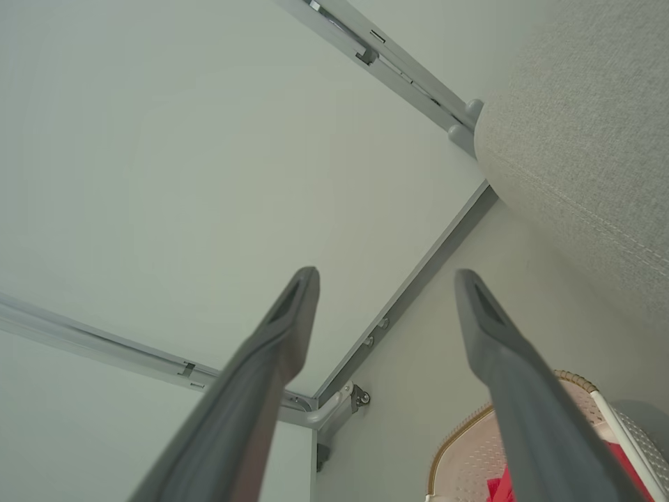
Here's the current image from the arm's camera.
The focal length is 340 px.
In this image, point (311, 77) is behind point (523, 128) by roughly 15.4 in.
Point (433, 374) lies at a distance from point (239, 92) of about 30.6 in.
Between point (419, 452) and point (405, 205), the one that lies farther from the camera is point (405, 205).
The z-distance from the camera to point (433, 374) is 31.8 in.
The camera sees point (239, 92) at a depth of 29.2 in.
